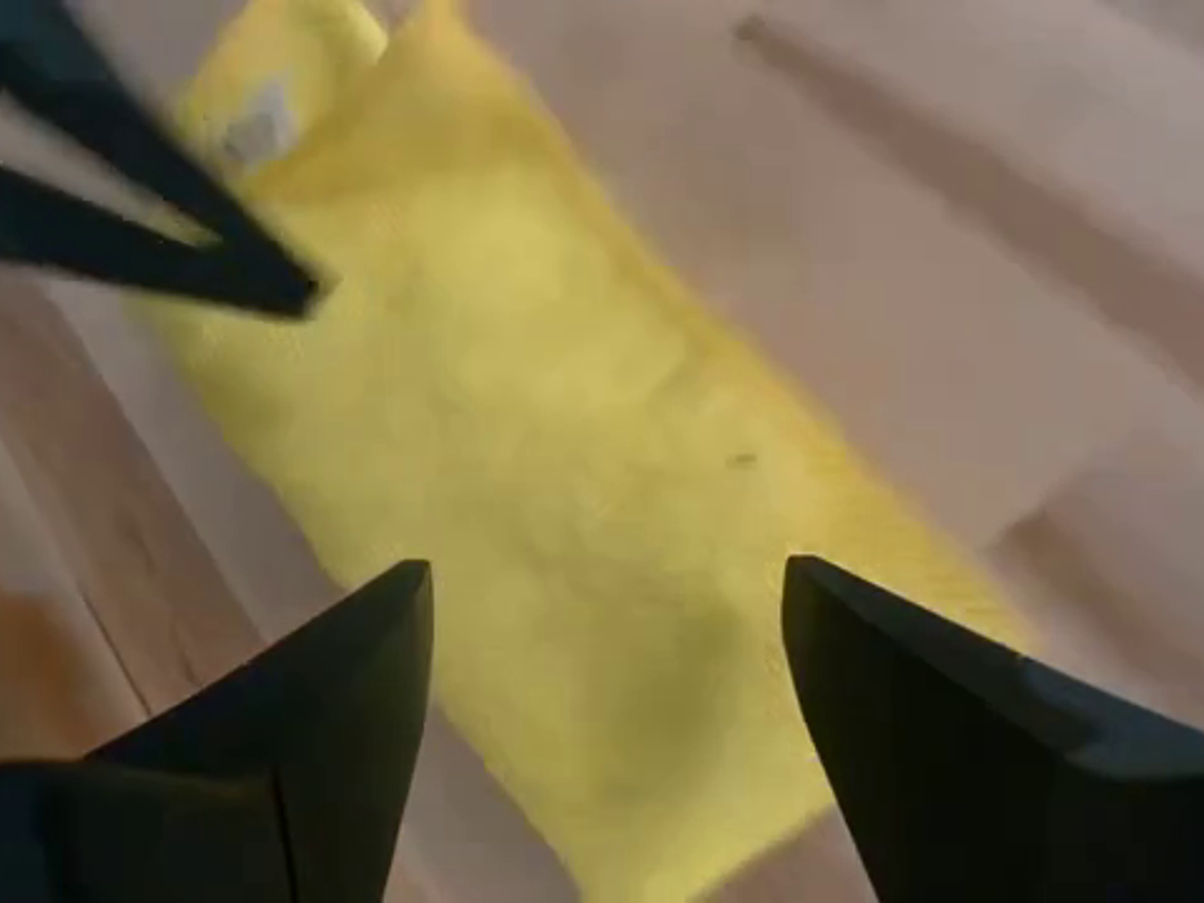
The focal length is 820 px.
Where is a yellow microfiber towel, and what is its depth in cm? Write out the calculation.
Position in the image: (515, 422)
Edge pixels: (345, 584), (676, 280)
Size in the image = √((676 − 345)² + (584 − 280)²) = 449 px
Physical size ≈ 10.2 cm
Distance = focal length × physical size ÷ size in the image = 820 × 10.2 ÷ 449 = 18.6 cm
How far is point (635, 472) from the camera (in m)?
0.17
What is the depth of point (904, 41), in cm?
16.4
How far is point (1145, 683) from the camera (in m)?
0.14
